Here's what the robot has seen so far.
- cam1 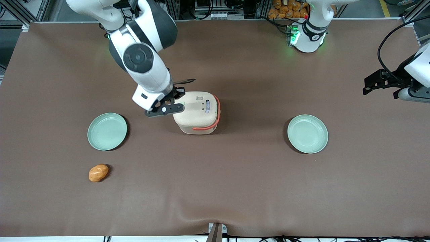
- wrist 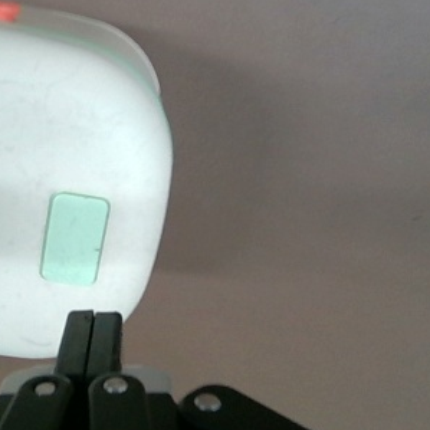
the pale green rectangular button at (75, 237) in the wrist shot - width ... 2.6 centimetres.
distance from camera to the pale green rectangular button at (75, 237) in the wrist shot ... 24.7 centimetres.
